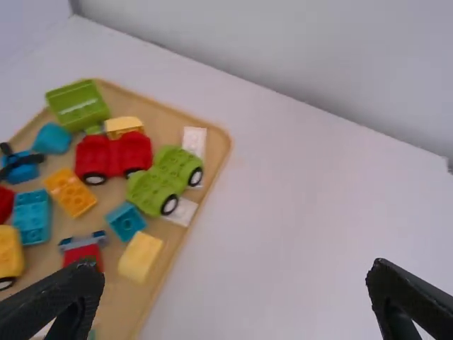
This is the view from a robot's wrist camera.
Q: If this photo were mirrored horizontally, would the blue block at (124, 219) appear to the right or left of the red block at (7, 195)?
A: left
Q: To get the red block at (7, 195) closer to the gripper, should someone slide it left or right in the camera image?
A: right
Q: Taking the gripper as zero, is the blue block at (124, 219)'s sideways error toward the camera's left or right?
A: left
